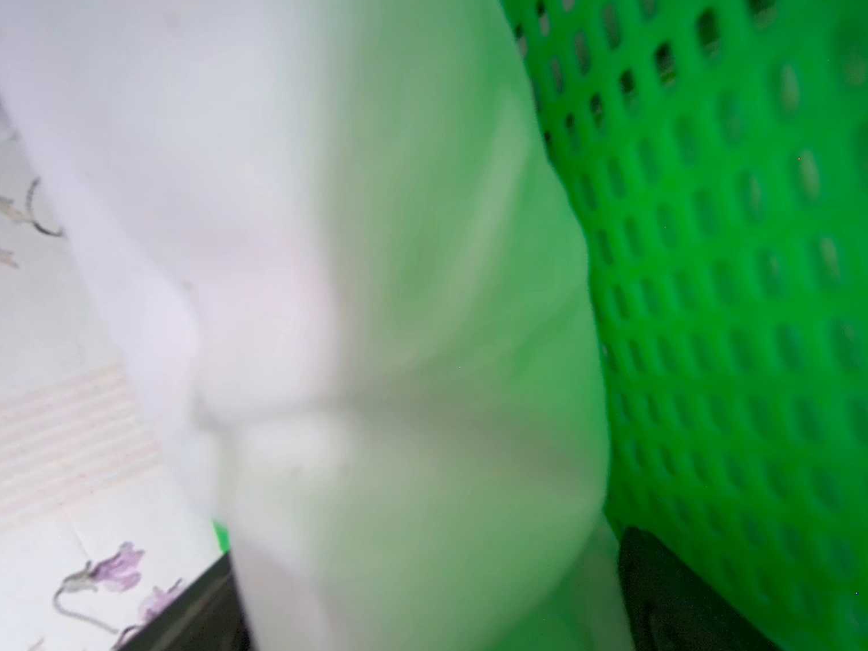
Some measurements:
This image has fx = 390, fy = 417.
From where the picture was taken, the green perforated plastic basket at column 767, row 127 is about 0.05 metres away.
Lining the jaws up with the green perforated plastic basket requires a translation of 0.04 metres to the right and 0.09 metres up.
